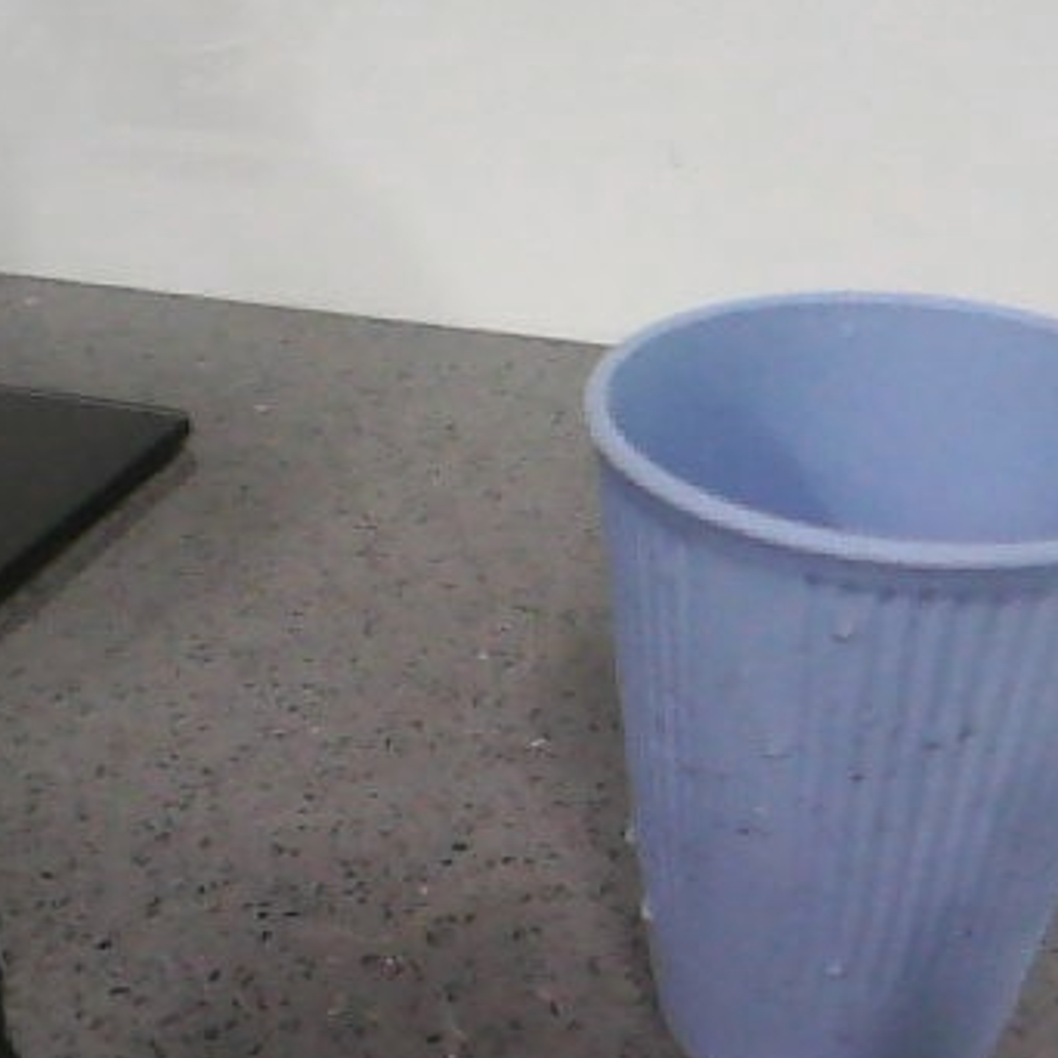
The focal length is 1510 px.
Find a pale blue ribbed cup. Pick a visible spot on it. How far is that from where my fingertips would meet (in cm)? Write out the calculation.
Where the fingertips would meet: pixel (596, 1013), depth ≈ 11.7 cm
Pale blue ribbed cup: pixel (827, 477), depth ≈ 24.0 cm
Ahead = object depth - fingertip depth = 24.0 - 11.7 = 12.3 cm
Right of the fingertips ≈ 3.7 cm
Down from the fingertips ≈ -5.1 cm
Distance = sqrt(ahead^2 + right^2 + down^2) = sqrt(12.3^2 + 3.7^2 + (-5.1)^2) = 13.8 cm
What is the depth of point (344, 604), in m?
0.36
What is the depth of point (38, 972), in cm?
25.6
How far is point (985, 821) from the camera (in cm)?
18.8
